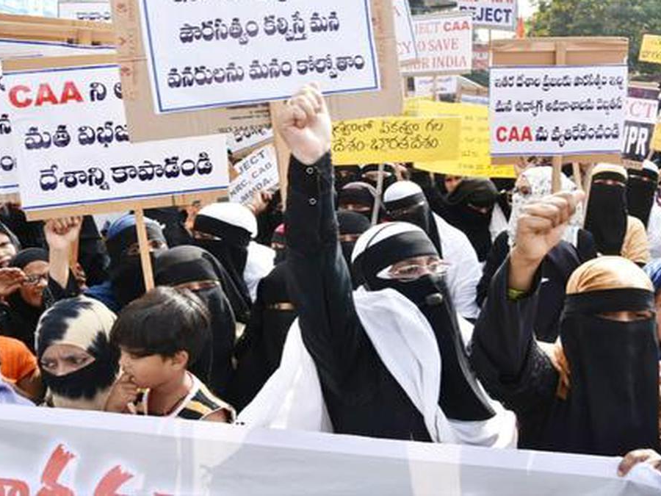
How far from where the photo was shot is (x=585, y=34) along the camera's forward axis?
4514 cm

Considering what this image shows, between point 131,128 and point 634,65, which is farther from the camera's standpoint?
point 634,65

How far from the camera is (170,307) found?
2.84m

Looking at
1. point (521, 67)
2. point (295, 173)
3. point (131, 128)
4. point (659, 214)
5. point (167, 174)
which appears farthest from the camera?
point (659, 214)

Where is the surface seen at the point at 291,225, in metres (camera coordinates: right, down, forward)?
(-0.09, -0.05, 2.33)

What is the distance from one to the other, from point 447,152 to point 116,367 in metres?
2.88

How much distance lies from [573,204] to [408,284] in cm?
60

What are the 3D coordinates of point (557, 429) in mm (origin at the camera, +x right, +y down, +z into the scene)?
(566, 454, 2565)

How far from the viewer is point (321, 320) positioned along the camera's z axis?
7.87 ft

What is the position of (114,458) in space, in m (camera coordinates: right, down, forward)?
(-0.54, 0.52, 2.54)

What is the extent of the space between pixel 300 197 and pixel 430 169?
4.11 metres

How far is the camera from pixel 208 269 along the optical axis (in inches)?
154

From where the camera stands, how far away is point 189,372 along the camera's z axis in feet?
9.87

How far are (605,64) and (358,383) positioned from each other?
2955mm

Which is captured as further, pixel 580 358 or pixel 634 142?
pixel 634 142

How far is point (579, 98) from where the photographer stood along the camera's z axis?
15.9 ft

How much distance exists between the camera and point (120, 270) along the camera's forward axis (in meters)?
4.37

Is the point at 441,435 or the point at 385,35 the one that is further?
the point at 385,35

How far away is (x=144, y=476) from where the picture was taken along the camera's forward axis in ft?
8.25

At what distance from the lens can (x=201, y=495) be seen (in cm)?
248

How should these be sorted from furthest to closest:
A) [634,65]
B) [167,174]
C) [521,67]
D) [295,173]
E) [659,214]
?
1. [634,65]
2. [659,214]
3. [521,67]
4. [167,174]
5. [295,173]

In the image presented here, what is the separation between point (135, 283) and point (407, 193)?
1729 millimetres

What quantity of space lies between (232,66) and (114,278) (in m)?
1.77
